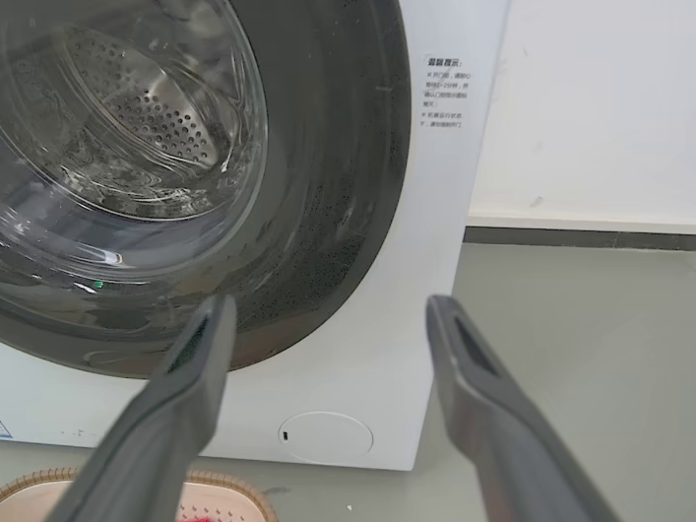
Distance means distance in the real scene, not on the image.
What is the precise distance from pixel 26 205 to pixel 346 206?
12.02 inches

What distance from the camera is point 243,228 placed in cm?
40.2

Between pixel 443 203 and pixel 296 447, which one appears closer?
pixel 443 203

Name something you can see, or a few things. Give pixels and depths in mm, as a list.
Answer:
- white wall (610, 109): 930 mm

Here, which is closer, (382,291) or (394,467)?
(382,291)

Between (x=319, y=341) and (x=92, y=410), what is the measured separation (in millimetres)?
316

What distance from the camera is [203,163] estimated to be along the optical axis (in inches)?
17.26

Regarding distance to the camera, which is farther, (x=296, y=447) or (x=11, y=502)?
(x=296, y=447)

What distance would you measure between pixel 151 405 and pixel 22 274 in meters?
0.43

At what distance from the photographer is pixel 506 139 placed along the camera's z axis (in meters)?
0.97

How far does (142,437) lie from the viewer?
0.08 meters

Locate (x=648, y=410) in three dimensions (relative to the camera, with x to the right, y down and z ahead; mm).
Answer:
(440, 219, 720)

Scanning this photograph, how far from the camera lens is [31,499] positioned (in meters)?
0.46

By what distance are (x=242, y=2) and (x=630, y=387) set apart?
76.6 centimetres

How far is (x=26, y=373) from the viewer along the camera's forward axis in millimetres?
537

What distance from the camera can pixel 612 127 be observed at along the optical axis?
95.0 cm

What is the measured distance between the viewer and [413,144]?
0.37 meters

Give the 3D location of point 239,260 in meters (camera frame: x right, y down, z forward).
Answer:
(-0.092, -0.001, 0.409)
